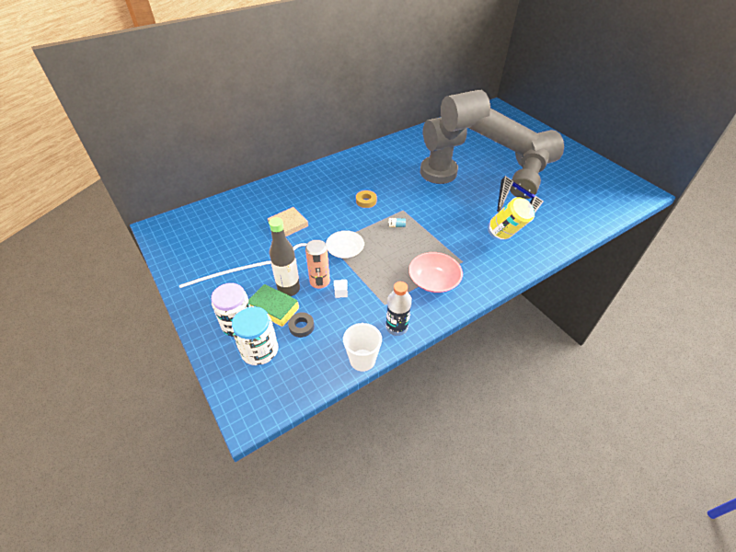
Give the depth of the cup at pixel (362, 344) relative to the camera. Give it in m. 1.02
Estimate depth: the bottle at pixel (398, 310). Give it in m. 0.99
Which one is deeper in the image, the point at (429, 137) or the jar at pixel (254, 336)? point at (429, 137)
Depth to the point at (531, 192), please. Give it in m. 1.26
